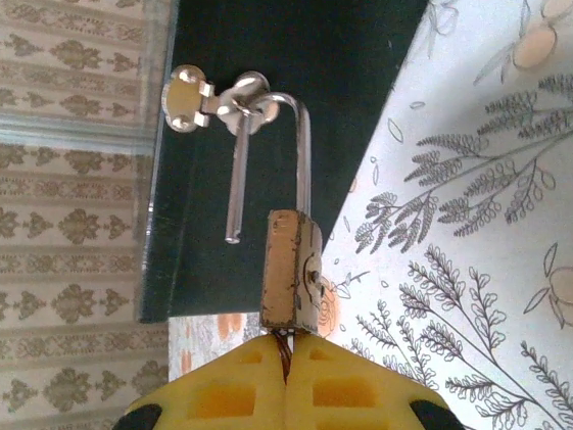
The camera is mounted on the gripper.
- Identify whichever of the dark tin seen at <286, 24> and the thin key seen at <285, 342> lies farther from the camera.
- Comparing the thin key seen at <285, 342> and the dark tin seen at <286, 24>, the more distant object is the dark tin.
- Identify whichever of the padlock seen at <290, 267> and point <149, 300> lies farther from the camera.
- Comparing point <149, 300> and the padlock seen at <290, 267>, the more distant object is point <149, 300>.
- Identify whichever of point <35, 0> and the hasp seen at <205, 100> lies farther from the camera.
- Comparing the hasp seen at <205, 100> and point <35, 0>, the more distant object is point <35, 0>.
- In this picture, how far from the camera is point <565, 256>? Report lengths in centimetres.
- Seen from the camera, point <565, 256> lies at a depth of 9.4 cm.
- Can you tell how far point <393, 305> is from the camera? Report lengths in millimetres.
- The depth of point <393, 305> is 150 mm.
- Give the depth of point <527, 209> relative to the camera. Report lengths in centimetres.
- The depth of point <527, 209> is 10.3 cm.
